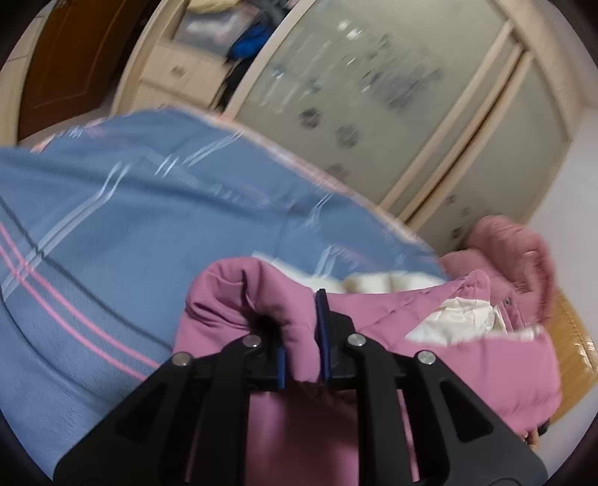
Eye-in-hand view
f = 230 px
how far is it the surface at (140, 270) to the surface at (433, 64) 1.140 m
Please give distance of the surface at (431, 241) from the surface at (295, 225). 1.076 m
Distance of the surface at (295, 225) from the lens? 0.366 m
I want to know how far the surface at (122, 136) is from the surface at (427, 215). 1.237 m
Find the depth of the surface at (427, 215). 1.045 m
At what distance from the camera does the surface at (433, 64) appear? 0.637 m
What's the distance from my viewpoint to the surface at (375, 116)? 0.803 m
